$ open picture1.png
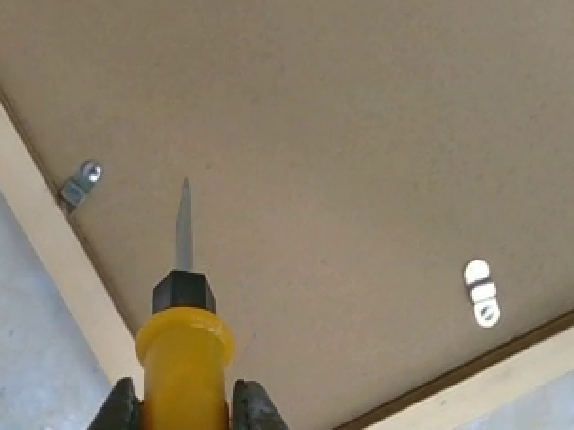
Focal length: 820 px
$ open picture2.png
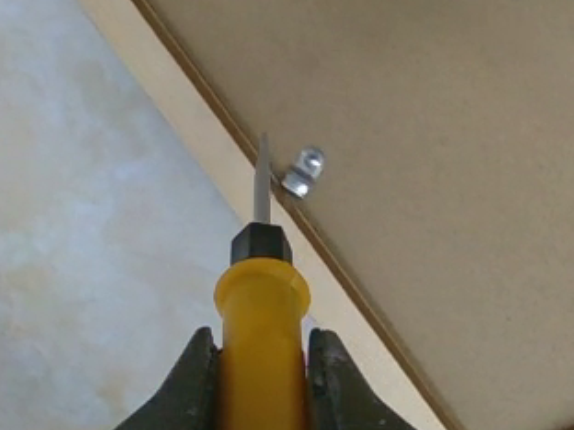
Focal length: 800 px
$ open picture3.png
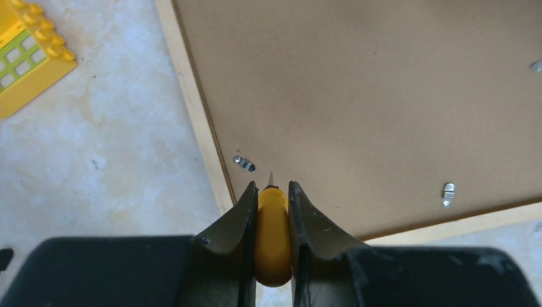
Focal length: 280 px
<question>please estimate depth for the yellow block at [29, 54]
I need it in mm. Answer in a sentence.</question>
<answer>From the lens, the yellow block at [29, 54] is about 265 mm away.</answer>
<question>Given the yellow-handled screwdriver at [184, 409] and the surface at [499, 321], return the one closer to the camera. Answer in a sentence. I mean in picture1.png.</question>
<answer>Comparing the yellow-handled screwdriver at [184, 409] and the surface at [499, 321], the smaller distance from the camera belongs to the yellow-handled screwdriver at [184, 409].</answer>
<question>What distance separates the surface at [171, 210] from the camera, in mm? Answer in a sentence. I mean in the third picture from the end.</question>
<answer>The distance from the camera to the surface at [171, 210] is 277 mm.</answer>
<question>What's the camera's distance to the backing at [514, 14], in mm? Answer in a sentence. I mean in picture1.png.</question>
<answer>The z-distance from the camera to the backing at [514, 14] is 279 mm.</answer>
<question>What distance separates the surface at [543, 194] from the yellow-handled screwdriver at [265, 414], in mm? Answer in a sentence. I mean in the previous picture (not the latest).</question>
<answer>The distance from the surface at [543, 194] to the yellow-handled screwdriver at [265, 414] is 143 mm.</answer>
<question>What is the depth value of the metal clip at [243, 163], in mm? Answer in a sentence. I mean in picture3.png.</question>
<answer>The metal clip at [243, 163] is at a depth of 257 mm.</answer>
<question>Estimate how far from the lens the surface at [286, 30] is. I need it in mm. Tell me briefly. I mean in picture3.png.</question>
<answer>The depth of the surface at [286, 30] is 236 mm.</answer>
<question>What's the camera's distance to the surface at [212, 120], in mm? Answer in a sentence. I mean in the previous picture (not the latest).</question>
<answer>The camera is separated from the surface at [212, 120] by 249 mm.</answer>
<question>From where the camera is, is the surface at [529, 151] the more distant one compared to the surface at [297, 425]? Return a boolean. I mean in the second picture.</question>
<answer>true</answer>
